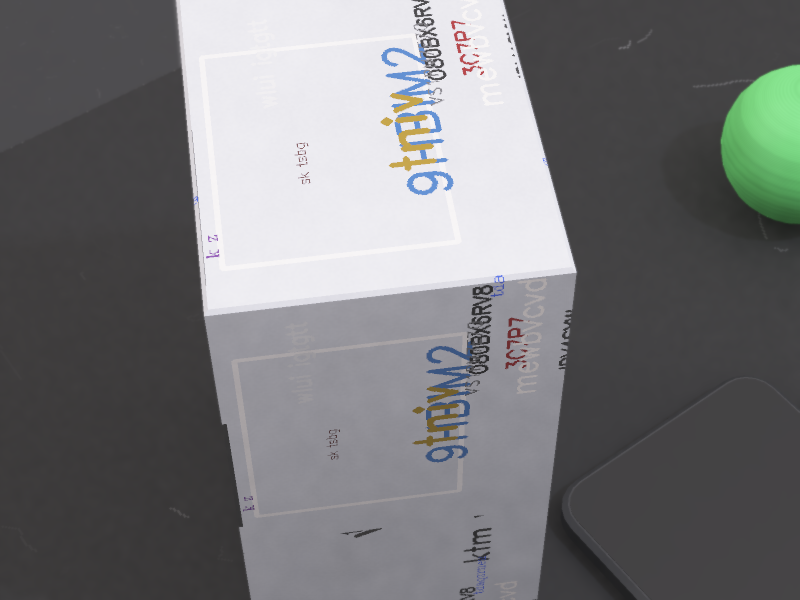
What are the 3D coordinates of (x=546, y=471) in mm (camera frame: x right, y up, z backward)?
(31, -36, -351)

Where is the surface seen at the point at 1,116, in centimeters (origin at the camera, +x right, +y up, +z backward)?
(-34.4, 15.8, -142.7)

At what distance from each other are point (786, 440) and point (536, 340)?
0.151 metres

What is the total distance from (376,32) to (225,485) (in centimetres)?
15.3

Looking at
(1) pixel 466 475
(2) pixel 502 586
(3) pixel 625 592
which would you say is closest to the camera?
(1) pixel 466 475

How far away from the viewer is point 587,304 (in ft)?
1.571

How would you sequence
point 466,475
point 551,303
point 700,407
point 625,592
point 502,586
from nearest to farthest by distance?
point 551,303, point 466,475, point 502,586, point 625,592, point 700,407

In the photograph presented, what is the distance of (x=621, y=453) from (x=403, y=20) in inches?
5.92

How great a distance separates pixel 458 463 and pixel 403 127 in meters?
0.072

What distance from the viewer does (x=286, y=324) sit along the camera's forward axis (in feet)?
0.979

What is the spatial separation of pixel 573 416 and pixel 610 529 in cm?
4.2

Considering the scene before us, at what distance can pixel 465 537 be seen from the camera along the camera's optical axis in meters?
0.368

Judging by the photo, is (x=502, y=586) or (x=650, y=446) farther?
(x=650, y=446)

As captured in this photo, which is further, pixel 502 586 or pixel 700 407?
pixel 700 407

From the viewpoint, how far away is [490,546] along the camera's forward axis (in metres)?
0.373

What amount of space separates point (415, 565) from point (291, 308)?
0.102m

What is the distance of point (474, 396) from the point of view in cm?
32.5

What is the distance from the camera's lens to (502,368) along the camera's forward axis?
0.319 metres

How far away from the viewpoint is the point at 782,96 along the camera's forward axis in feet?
1.535

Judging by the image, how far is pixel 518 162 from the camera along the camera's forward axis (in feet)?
1.031

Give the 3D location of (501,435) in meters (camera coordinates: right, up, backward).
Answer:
(0.021, -0.028, -0.337)

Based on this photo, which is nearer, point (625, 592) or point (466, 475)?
point (466, 475)

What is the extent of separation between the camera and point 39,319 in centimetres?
47.7
